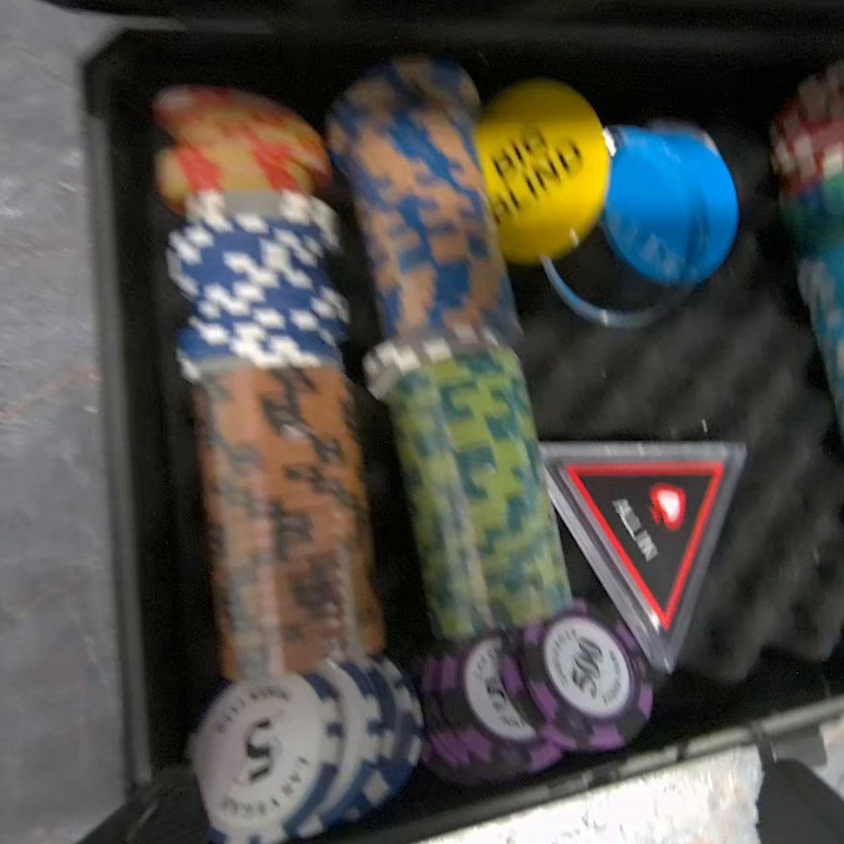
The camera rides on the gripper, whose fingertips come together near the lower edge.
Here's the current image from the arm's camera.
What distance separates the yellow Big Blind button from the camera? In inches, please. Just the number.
6.9
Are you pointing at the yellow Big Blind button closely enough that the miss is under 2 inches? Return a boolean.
false
